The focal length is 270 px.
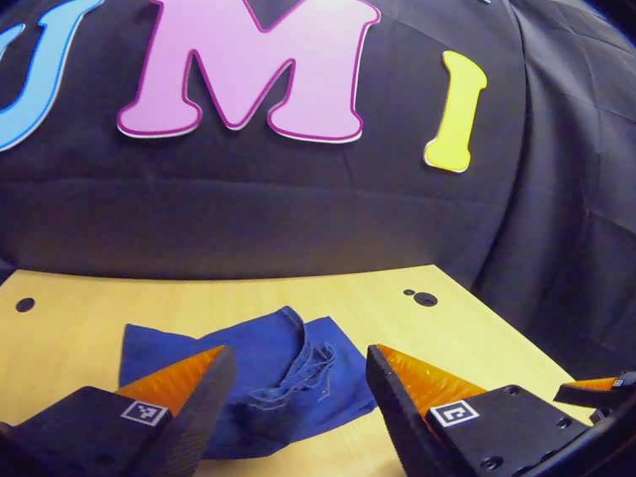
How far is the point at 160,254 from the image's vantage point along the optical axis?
42.6 cm

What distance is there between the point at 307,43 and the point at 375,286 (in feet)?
1.801

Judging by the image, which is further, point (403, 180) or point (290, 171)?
point (403, 180)

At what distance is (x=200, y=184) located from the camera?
36.5cm

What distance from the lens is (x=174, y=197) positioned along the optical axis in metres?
0.364

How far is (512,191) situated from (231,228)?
733mm

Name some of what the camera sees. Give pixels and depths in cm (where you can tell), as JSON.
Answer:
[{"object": "wooden table", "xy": [85, 317], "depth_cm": 33.1}, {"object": "blue jeans", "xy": [278, 380]}]

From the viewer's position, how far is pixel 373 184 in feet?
1.517

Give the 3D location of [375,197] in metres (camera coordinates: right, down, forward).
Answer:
(0.106, -0.085, 0.482)

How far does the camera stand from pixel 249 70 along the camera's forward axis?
28.8 centimetres

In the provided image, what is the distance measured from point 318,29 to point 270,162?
25.1cm

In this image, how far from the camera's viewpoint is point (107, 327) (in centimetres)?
33.4

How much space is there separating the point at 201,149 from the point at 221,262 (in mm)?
244

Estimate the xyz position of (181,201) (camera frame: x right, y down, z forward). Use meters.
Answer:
(-0.210, -0.065, 0.372)

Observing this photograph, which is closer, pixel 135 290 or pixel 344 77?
pixel 344 77

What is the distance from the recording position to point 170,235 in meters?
0.405

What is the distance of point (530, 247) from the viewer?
61.1 centimetres

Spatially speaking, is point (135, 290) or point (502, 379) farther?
point (135, 290)
